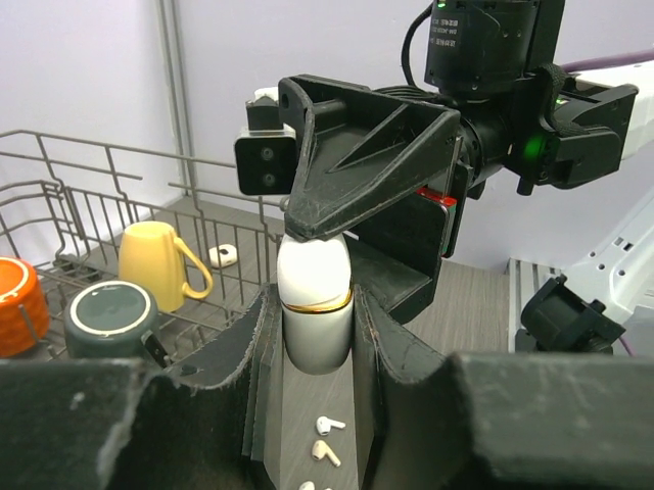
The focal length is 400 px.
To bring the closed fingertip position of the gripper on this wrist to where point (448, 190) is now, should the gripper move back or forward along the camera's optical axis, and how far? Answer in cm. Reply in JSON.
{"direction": "forward", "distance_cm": 3.4}

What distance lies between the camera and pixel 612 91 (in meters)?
0.259

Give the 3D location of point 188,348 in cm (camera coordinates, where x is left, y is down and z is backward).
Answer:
(17.7, 12.9, -50.7)

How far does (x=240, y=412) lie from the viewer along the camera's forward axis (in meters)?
0.061

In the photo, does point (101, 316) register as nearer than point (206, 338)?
Yes

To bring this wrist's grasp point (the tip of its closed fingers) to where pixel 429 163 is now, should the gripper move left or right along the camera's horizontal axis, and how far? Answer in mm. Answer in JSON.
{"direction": "right", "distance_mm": 42}

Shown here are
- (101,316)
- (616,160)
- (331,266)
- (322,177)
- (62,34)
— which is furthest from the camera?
(62,34)

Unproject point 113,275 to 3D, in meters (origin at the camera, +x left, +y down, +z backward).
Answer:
(0.343, 0.045, -0.639)

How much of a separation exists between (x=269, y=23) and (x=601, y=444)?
80.1cm

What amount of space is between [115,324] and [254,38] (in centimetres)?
57.8

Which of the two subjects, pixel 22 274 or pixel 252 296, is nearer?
pixel 22 274

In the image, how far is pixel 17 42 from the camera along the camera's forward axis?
21.36 inches

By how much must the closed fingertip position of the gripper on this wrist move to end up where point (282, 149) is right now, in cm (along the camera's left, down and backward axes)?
(2.6, -8.1, -10.8)

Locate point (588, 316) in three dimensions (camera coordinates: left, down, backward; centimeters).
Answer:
(-26.0, 7.0, -39.7)

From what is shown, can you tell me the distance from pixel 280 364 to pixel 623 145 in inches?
11.10

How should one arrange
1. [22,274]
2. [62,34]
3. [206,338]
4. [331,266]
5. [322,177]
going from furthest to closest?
[62,34] > [206,338] > [22,274] > [322,177] > [331,266]

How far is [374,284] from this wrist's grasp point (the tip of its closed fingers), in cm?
4.4

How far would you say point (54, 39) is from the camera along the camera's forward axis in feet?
1.920

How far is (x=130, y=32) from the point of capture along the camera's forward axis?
0.699 m

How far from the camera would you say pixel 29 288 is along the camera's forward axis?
17.40 inches

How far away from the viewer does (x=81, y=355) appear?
0.374 meters

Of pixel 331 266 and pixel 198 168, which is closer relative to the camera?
pixel 331 266

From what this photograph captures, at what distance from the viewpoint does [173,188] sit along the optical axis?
0.896 meters

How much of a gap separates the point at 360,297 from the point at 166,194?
0.845 meters

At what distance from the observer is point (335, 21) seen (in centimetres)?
66.5

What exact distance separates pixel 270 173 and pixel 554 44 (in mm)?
187

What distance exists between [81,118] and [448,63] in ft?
2.130
